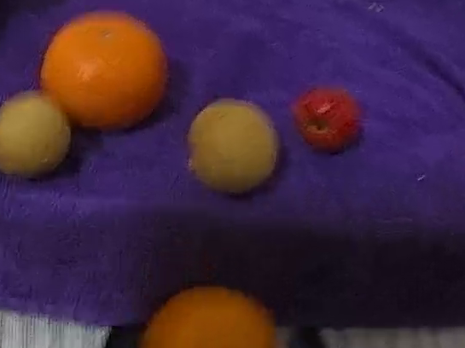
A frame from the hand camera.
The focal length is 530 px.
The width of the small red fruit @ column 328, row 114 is 1 inch.
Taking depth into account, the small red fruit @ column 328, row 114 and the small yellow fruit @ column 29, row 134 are 4 inches apart.
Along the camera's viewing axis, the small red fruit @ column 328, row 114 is 7 inches out.
